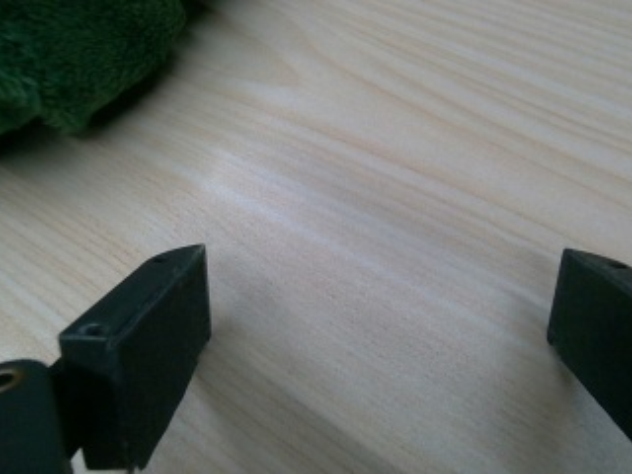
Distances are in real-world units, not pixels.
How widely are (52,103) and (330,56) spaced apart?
8.7 centimetres

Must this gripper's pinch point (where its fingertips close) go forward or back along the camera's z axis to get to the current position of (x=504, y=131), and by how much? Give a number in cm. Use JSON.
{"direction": "forward", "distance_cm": 1.9}

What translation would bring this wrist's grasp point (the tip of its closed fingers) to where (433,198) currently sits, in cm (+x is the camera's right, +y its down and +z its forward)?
(1.9, -1.7, 0.8)

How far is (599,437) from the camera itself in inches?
3.51

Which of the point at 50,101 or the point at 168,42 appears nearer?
the point at 50,101

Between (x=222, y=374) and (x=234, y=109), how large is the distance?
0.082 metres

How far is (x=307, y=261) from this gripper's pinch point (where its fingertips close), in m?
0.017

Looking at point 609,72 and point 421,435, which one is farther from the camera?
point 609,72

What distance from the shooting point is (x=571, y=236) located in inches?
4.43

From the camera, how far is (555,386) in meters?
0.095

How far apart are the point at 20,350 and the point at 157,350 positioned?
0.059 m

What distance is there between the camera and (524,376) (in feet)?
0.315

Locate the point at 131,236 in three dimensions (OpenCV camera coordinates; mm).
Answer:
(-50, 0, 118)

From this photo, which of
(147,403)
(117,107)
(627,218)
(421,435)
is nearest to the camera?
(147,403)

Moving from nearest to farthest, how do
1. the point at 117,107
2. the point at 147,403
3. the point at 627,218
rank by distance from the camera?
the point at 147,403, the point at 627,218, the point at 117,107

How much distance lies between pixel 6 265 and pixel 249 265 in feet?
0.208

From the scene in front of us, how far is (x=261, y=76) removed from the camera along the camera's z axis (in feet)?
0.479

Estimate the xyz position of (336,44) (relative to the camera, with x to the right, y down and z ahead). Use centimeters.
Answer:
(0.8, -6.9, 15.3)

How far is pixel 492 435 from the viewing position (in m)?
0.090

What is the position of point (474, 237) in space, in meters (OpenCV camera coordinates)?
(0.043, 0.000, 0.114)

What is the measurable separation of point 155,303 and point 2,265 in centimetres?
7.5

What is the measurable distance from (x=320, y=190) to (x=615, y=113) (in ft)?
0.324

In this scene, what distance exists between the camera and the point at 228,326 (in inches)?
4.12

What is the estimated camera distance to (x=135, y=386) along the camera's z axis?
0.062 m

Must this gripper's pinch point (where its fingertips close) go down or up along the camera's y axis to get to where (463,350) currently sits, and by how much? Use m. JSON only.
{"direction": "down", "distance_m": 0.020}

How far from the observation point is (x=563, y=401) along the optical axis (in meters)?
0.093
